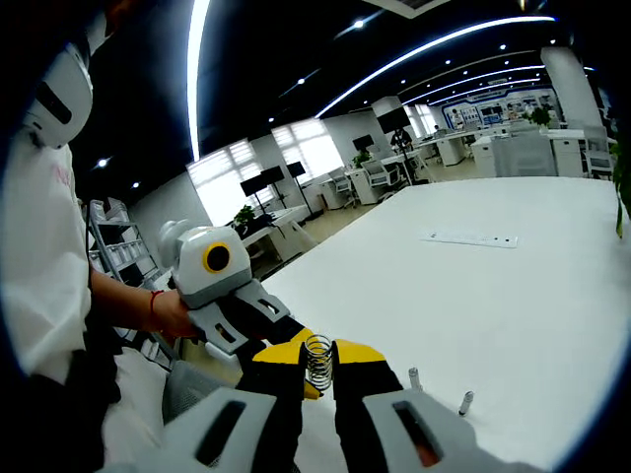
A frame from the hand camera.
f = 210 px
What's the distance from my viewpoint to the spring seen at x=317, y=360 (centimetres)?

10.0 cm

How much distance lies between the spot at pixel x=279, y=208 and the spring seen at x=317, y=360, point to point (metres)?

4.907 m

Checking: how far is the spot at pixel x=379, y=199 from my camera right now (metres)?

3.909 m

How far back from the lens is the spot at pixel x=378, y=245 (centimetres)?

66.8 cm

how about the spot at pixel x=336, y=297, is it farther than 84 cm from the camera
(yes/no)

no

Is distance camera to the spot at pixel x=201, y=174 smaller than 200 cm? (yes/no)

no

